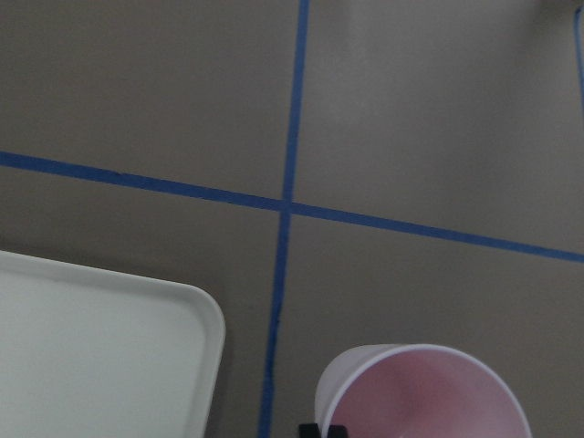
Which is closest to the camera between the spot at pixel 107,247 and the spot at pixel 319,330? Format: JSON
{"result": "spot at pixel 107,247"}
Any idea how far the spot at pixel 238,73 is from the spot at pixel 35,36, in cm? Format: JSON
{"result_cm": 16.1}
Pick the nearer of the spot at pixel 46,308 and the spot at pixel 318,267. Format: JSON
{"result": "spot at pixel 46,308"}
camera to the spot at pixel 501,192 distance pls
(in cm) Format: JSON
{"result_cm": 47.6}
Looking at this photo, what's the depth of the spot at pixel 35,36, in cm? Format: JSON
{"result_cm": 32.0}
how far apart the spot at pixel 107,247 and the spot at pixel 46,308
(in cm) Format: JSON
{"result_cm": 5.6}
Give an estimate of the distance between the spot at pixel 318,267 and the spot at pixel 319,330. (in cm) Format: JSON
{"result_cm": 5.5}
